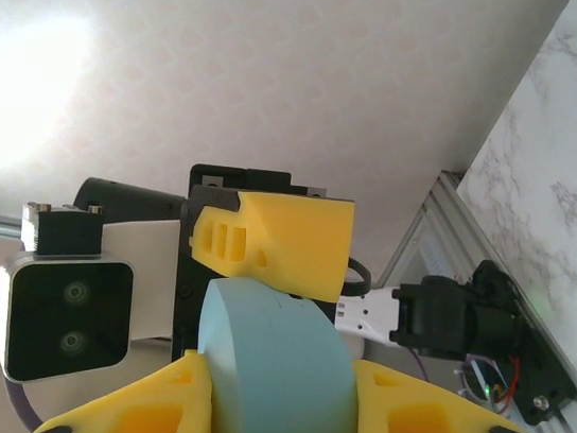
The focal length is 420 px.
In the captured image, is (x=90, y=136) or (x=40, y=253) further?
(x=90, y=136)

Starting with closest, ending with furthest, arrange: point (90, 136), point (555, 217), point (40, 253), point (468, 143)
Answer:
point (40, 253) → point (555, 217) → point (90, 136) → point (468, 143)

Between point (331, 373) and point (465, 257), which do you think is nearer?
point (331, 373)

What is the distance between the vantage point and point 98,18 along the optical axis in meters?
0.55

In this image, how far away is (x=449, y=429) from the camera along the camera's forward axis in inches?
2.70

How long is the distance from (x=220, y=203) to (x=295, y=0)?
0.51 metres

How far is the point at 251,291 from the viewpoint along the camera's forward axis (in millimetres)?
94

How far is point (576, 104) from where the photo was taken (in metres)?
0.48

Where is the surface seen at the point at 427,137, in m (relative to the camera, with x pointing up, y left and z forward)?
(0.130, -0.229, 0.692)

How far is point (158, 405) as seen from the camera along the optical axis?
69 mm

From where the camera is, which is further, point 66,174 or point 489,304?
point 66,174

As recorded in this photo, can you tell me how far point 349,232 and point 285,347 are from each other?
0.04m

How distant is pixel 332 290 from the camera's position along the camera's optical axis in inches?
4.22

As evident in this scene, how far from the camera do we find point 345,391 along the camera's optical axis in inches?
2.99

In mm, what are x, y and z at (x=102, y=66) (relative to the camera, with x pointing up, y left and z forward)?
(215, 266, 591)

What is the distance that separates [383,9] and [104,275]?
0.55 metres

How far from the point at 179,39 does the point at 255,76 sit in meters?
0.12

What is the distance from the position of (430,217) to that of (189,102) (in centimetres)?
45.0

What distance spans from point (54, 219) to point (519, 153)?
22.30 inches

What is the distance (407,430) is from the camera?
6.2 centimetres

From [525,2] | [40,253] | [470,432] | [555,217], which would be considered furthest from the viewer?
[525,2]

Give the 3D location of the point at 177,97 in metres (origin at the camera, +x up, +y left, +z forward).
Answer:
(0.179, 0.166, 0.624)

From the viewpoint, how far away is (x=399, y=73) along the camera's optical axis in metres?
0.62
